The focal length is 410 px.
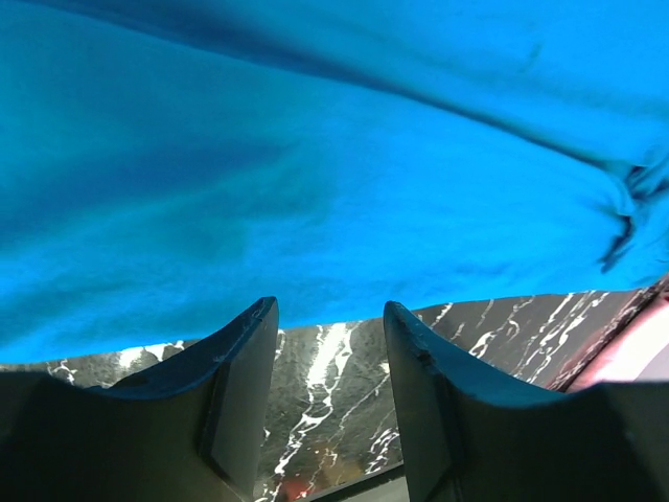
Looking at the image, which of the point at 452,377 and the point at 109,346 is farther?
the point at 109,346

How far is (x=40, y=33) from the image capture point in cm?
9.3

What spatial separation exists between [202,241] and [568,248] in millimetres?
260

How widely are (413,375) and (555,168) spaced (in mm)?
181

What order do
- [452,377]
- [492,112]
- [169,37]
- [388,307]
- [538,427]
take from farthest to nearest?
[492,112] → [388,307] → [169,37] → [452,377] → [538,427]

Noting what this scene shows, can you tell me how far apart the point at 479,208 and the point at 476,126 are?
5.5 cm

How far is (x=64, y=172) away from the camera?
0.111 m

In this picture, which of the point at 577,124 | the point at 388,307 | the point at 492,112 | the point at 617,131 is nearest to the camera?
the point at 388,307

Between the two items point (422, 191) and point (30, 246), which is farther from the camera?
point (422, 191)

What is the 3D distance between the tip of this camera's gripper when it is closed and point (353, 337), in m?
0.102

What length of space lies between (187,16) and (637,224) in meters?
0.307

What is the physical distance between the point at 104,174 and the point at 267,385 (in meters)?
0.080

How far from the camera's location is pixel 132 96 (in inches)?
4.29

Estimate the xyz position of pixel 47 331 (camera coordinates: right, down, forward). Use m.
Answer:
(-0.095, 0.025, 0.133)

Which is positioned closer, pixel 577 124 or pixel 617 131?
pixel 577 124

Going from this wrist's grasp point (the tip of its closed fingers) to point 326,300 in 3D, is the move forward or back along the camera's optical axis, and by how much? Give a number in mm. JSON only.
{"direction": "forward", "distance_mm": 48}

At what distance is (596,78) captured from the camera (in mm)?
199

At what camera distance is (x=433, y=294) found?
0.236 m

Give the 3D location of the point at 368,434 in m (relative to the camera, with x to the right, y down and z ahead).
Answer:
(0.028, 0.156, 0.353)

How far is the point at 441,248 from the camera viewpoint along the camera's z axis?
0.221m

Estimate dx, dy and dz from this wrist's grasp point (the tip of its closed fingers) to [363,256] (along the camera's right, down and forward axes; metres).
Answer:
(0.015, -0.018, 0.047)

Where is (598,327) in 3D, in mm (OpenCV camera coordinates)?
(329, 91, 506)

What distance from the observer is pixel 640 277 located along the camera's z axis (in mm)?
359

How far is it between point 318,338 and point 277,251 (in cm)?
8.0

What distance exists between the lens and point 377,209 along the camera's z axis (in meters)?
0.180

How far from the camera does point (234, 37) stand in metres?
0.113

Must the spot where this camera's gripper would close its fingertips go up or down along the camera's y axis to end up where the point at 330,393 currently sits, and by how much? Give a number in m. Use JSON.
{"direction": "down", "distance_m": 0.075}
